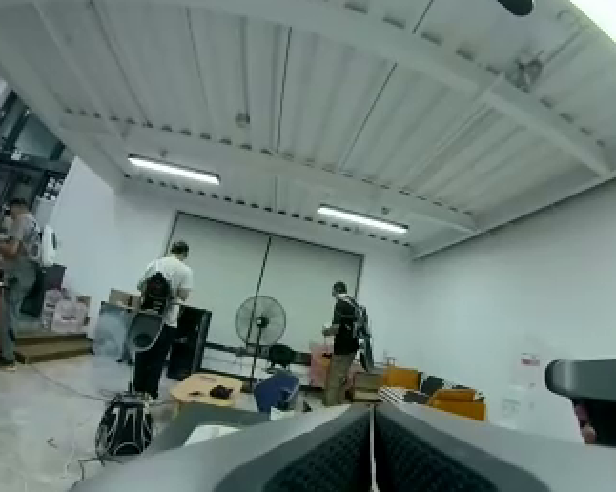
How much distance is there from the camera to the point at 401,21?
1.465 meters

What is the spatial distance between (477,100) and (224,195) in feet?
14.152

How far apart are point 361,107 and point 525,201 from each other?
6.934 ft

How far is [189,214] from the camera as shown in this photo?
201.80 inches

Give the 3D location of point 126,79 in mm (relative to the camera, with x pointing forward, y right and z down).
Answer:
(2561, -1847, -1643)

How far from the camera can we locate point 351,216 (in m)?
3.615

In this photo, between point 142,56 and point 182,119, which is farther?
point 182,119

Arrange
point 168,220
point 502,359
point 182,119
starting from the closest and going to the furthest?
point 502,359
point 182,119
point 168,220

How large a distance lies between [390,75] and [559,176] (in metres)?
2.018

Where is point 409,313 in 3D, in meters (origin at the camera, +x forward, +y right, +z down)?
(5.073, 1.873, 1.277)

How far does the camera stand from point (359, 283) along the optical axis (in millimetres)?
5155

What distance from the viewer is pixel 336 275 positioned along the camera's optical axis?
204.55 inches

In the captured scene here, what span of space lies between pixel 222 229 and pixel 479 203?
4.137 meters

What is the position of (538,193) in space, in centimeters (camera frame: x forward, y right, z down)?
(246.1, 243.0, -61.9)

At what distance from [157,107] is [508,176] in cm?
381.3

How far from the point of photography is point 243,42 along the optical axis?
6.420 ft

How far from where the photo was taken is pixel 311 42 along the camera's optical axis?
5.965 ft

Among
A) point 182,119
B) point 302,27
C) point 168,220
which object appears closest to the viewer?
point 302,27

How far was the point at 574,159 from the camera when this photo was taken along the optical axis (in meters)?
1.906

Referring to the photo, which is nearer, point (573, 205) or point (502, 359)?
point (573, 205)

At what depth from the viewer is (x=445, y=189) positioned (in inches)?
123.34

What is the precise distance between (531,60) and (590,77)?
0.750m

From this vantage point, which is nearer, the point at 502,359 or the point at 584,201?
the point at 584,201
